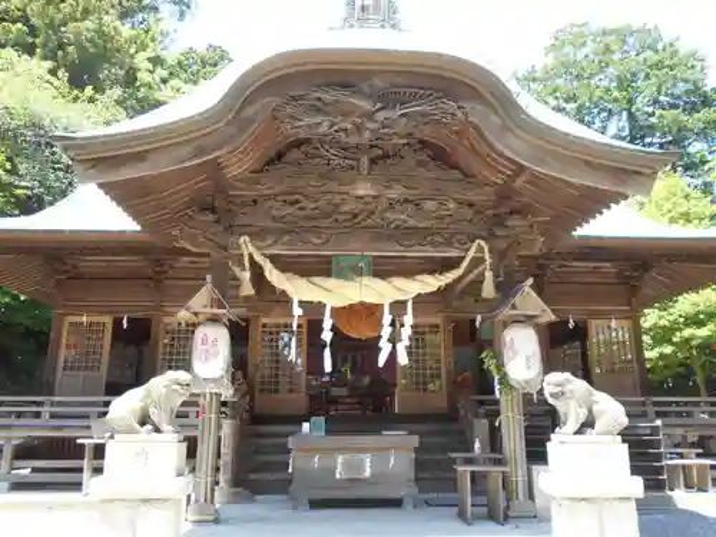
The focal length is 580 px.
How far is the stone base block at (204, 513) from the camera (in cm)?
684.8
